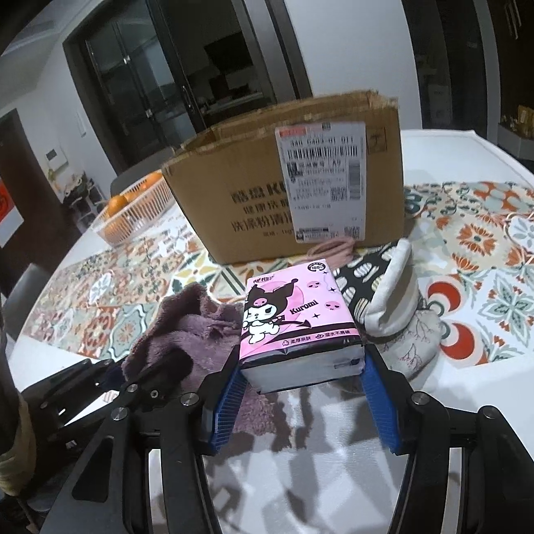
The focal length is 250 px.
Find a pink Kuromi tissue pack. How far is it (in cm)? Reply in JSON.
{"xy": [300, 336], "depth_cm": 9.9}
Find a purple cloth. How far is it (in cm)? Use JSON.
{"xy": [196, 325], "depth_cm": 14.6}
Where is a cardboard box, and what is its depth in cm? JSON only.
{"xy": [225, 178], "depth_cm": 21.6}
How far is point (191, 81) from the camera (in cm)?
253.0
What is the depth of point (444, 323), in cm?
19.2
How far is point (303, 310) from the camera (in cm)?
11.1
